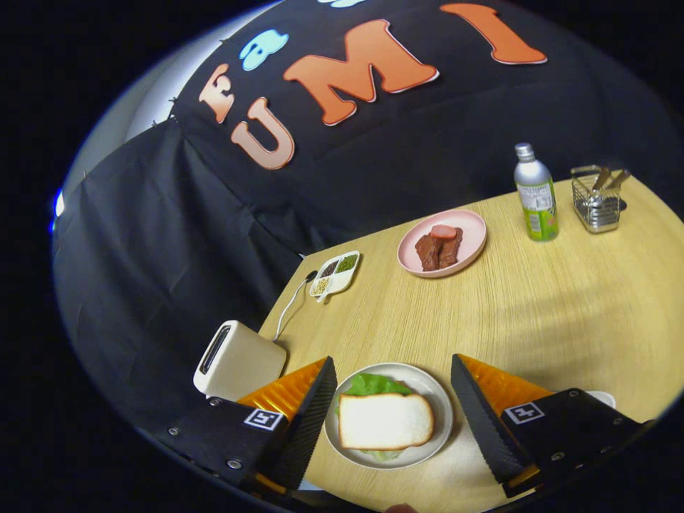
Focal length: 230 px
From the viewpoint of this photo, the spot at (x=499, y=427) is 5 cm away.
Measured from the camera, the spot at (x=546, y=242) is 28 cm away.
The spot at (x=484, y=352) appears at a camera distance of 23 cm.
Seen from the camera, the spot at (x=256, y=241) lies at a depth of 109 cm.
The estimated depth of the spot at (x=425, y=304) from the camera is 37 cm.
